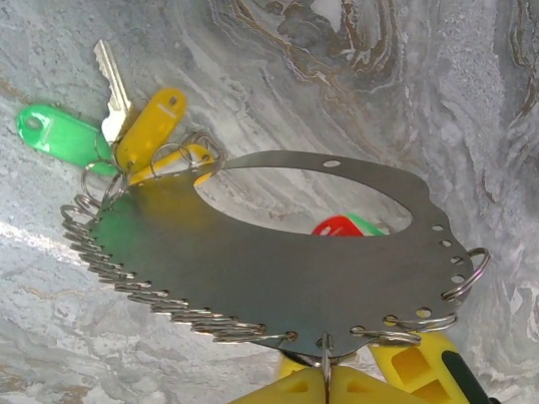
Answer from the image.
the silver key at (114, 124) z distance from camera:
7.7 in
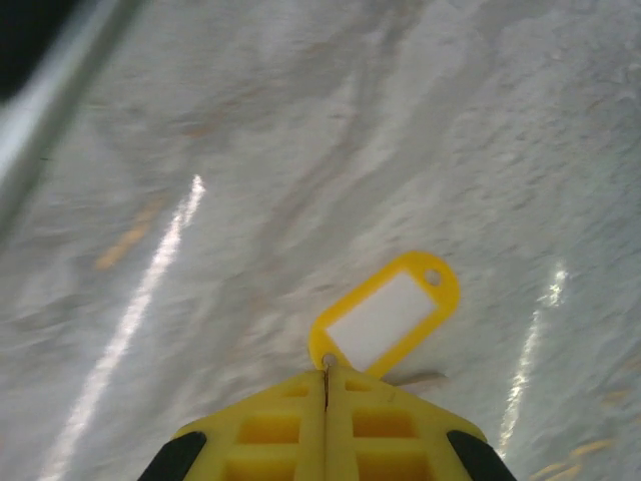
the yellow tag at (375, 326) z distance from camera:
4.4 in
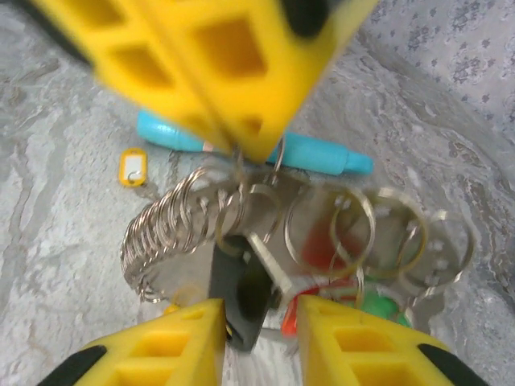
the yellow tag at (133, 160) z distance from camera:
11.1 in
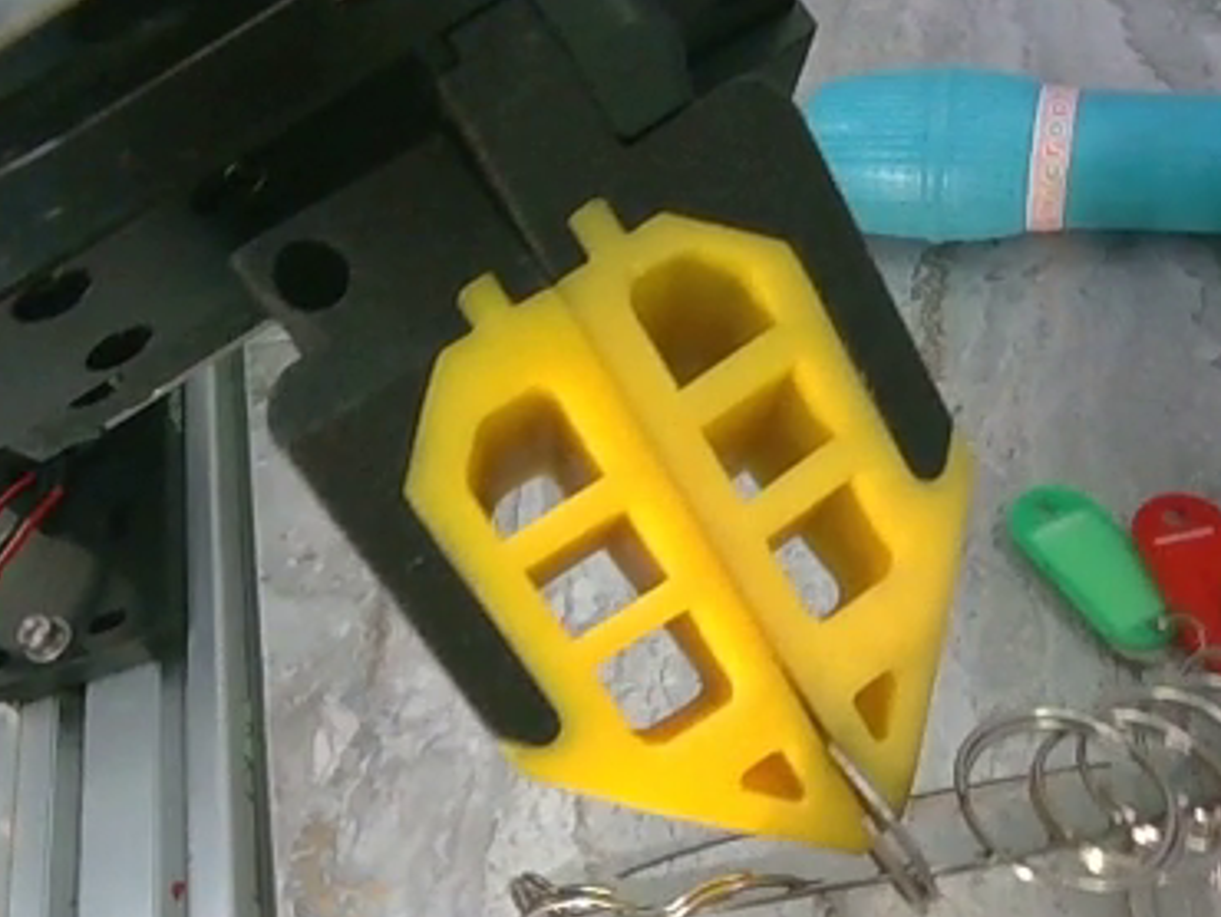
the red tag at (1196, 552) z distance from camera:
10.7 in
